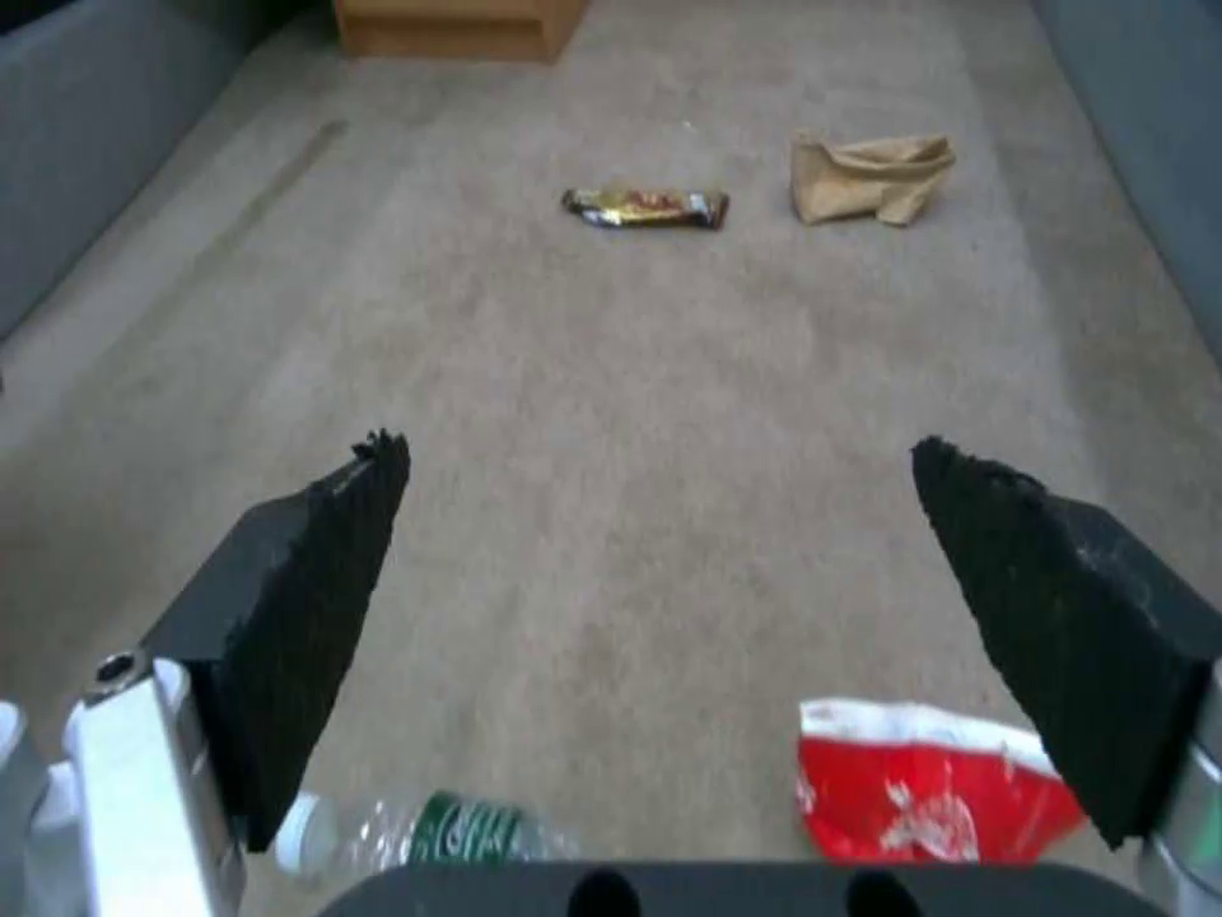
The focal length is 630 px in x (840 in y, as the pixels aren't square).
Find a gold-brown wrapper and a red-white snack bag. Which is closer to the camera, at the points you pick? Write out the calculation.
Gold-brown wrapper: pixel (618, 208), depth ≈ 75.8 cm
Red-white snack bag: pixel (901, 781), depth ≈ 31.0 cm
Compare the depths: 31.0 < 75.8
Answer: red-white snack bag
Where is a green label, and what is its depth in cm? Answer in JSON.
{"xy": [460, 829], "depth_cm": 31.9}
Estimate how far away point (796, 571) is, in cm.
47.2
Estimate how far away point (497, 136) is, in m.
0.91
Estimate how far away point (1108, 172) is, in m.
0.77
